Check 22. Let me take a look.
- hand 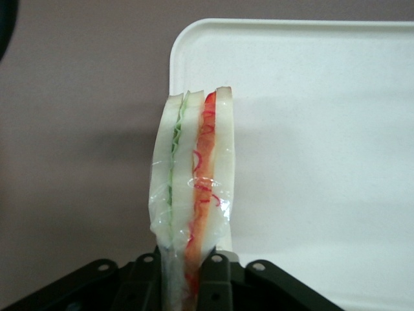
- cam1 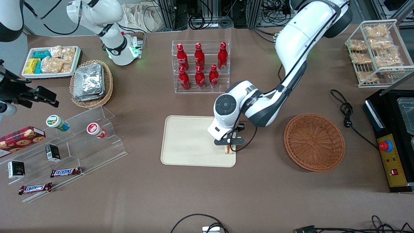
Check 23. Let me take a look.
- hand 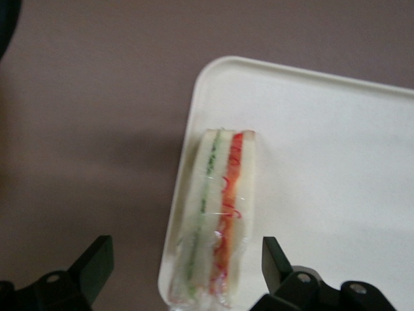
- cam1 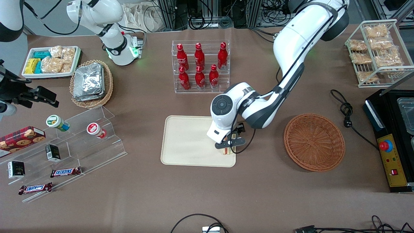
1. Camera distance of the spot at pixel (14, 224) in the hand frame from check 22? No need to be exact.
11in
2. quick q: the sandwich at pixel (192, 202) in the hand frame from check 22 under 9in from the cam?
yes
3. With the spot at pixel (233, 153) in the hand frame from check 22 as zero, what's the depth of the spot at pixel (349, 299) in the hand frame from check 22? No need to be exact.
5in
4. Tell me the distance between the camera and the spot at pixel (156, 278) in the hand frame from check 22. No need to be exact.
4in
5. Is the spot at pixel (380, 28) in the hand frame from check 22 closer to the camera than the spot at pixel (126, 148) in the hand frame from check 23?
yes
